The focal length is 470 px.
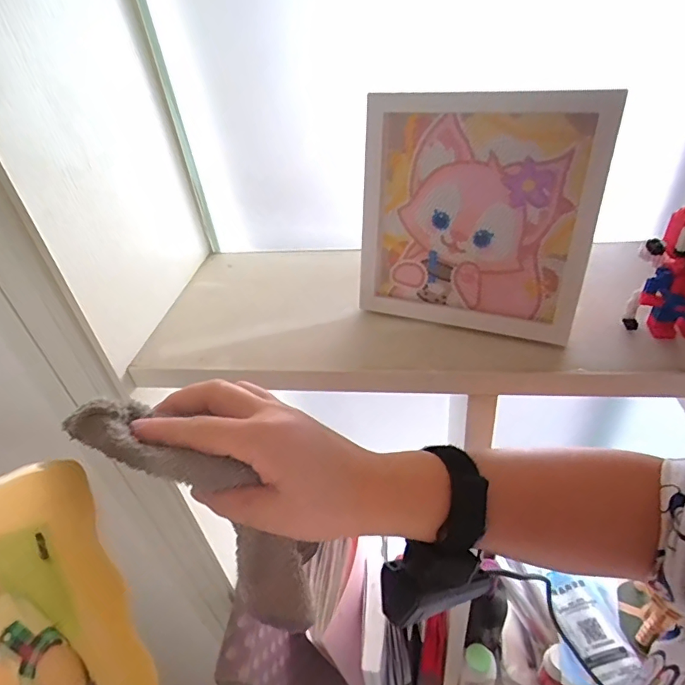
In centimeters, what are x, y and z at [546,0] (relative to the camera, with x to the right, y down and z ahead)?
(15.0, -25.0, 34.1)

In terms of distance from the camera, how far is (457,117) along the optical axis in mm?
343

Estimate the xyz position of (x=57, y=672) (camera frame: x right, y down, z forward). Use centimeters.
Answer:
(-12.2, 14.1, 19.9)

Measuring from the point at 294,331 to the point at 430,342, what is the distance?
0.406 ft

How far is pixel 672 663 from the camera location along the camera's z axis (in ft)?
0.828

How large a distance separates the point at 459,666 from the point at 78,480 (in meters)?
0.837

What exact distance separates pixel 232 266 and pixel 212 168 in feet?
0.627

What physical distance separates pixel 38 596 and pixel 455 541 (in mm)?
215

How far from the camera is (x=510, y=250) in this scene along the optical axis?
363 millimetres

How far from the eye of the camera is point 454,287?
0.394 m

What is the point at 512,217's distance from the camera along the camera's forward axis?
35.2 cm

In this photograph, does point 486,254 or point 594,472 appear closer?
point 594,472

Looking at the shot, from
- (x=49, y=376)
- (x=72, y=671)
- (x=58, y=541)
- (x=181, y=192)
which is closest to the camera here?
(x=72, y=671)

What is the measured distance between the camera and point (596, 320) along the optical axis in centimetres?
39.9

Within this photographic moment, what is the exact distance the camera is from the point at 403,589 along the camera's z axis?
11.21 inches

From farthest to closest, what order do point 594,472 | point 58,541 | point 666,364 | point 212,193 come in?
point 212,193
point 666,364
point 594,472
point 58,541

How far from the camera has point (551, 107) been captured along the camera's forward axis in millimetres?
315

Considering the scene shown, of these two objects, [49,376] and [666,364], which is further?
[49,376]

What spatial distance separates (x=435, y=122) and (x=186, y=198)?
283 millimetres

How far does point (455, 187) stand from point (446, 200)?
0.041 feet

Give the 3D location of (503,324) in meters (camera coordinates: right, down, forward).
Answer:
(0.131, -0.015, 0.379)

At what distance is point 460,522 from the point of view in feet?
0.900

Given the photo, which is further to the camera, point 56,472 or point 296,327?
point 296,327
